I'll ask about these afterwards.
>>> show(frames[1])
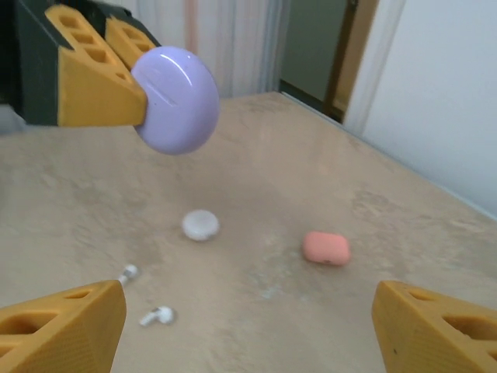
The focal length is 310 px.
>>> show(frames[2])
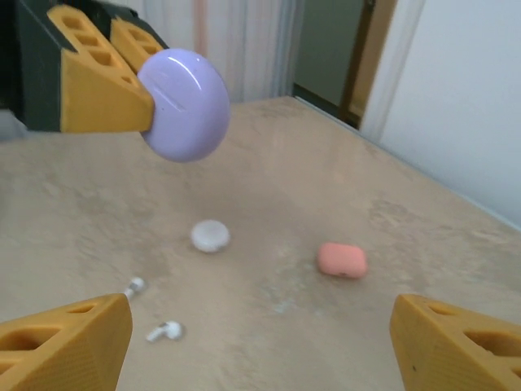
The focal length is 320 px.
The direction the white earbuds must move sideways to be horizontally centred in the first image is right.
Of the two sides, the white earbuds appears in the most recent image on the left.
